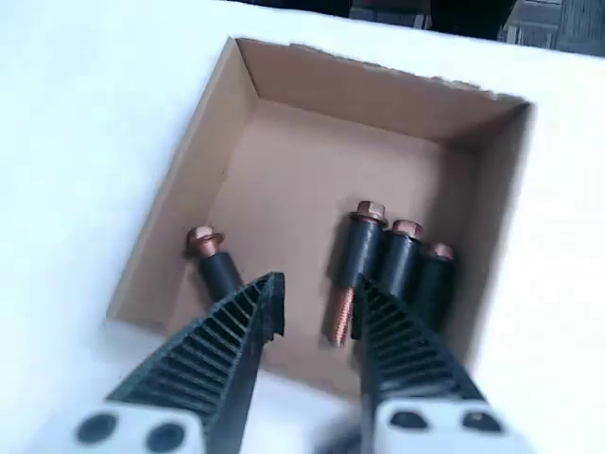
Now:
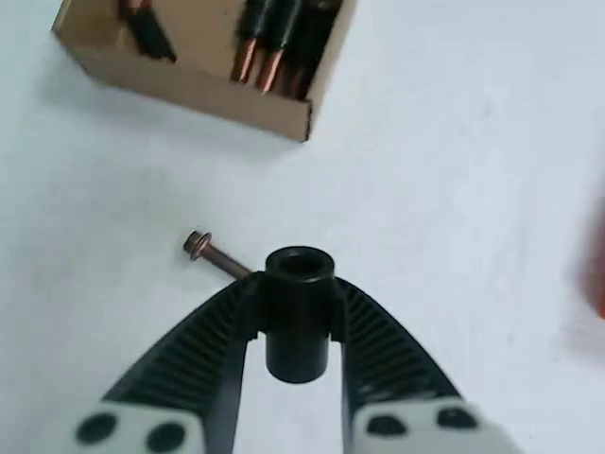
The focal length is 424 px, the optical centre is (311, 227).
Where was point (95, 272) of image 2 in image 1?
out of view
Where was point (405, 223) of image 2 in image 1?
out of view
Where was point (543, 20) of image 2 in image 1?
out of view
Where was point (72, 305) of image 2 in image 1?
out of view
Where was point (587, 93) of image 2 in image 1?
out of view
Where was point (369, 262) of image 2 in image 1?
out of view
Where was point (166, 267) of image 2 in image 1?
out of view
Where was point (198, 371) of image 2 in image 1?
on the gripper
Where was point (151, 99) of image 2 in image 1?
hidden
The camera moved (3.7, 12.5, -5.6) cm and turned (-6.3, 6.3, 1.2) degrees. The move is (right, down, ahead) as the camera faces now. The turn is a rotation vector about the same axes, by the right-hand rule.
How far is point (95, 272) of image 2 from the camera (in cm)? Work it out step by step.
Same point in image 1: out of view, so can't triangulate
Estimated depth ≈ 25.6 cm
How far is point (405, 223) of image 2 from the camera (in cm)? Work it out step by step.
Same point in image 1: out of view, so can't triangulate
Estimated depth ≈ 26.7 cm
